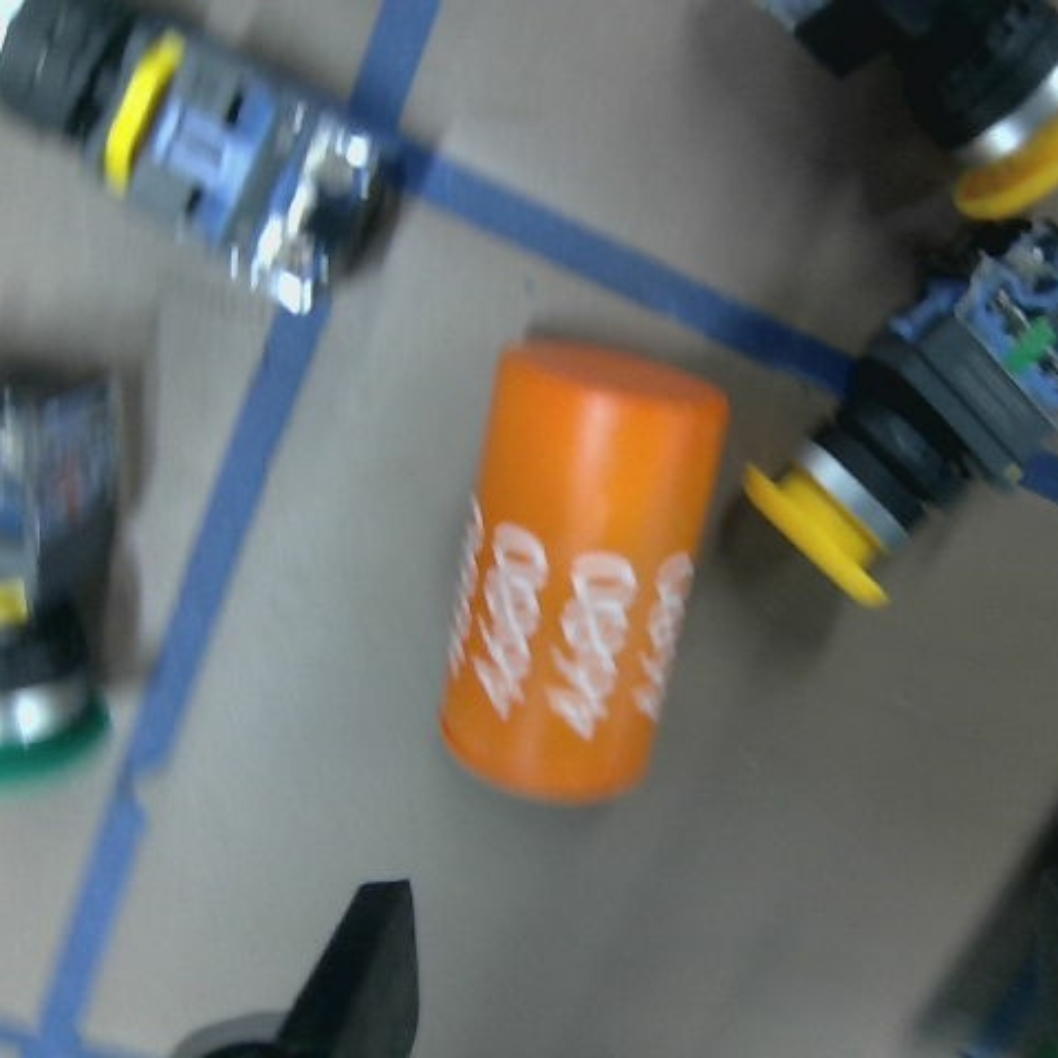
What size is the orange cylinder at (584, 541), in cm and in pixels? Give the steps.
Actual span ≈ 9.1 cm
Opposite edges: (535, 796), (621, 354)
Span in pixels = √((621 − 535)² + (796 − 354)²) = 450 px
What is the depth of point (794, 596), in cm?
24.5
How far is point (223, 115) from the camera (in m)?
0.17
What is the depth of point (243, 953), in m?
0.26
